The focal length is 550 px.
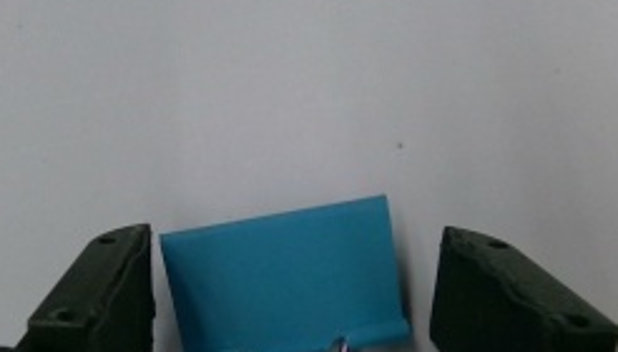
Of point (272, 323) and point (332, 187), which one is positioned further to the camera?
point (332, 187)

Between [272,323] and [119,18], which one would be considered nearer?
[272,323]

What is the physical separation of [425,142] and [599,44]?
48mm

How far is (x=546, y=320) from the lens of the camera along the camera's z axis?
6.6 cm

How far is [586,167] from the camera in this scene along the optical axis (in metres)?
0.126

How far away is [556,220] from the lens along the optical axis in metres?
0.121

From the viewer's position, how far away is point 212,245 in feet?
0.308

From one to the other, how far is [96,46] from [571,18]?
0.113m

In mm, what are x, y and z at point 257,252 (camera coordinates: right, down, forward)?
(-9, 13, 95)

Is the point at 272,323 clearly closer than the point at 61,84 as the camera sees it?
Yes

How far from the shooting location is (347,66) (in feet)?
0.435

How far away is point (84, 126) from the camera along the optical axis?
0.402ft

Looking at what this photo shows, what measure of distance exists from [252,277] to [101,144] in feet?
0.172

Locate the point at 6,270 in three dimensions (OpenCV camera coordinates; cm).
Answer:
(-6.5, 2.0, 10.9)

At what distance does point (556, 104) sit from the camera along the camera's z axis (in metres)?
0.132

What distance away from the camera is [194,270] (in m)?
0.093

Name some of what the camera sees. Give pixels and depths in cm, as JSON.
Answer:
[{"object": "blue clip", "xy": [282, 287], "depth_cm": 9.5}]

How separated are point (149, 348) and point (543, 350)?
0.063 metres
